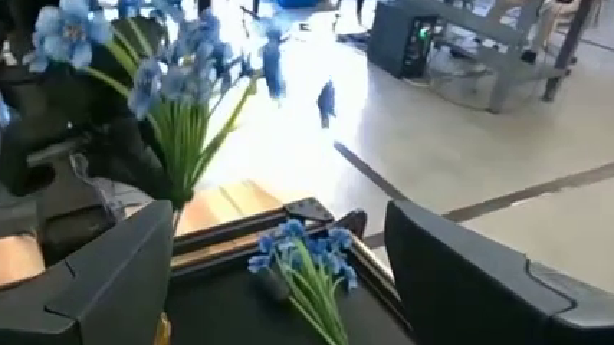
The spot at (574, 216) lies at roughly 2.4m from the camera.
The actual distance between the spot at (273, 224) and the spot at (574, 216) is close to 2.1m.
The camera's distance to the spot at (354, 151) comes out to 2.7m.
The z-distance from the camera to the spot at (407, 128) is 3.0m.
